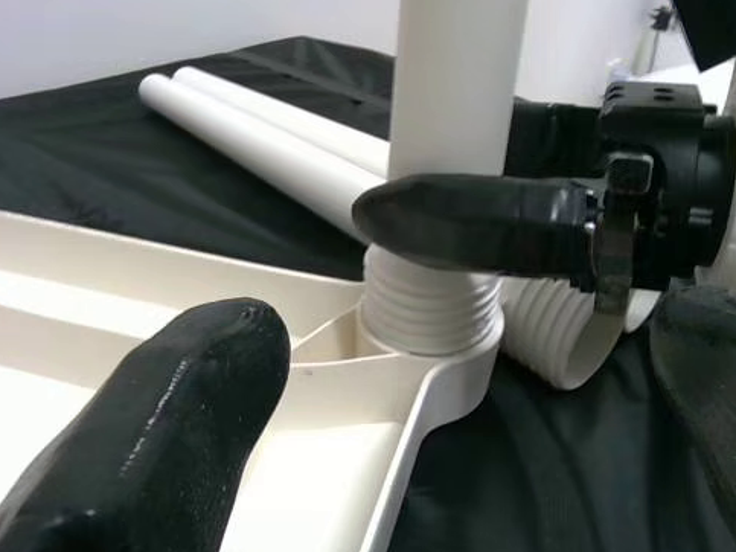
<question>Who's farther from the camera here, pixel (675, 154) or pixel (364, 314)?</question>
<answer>Pixel (364, 314)</answer>
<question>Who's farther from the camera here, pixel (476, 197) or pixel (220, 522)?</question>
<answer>Pixel (476, 197)</answer>
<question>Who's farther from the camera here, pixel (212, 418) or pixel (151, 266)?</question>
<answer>Pixel (151, 266)</answer>
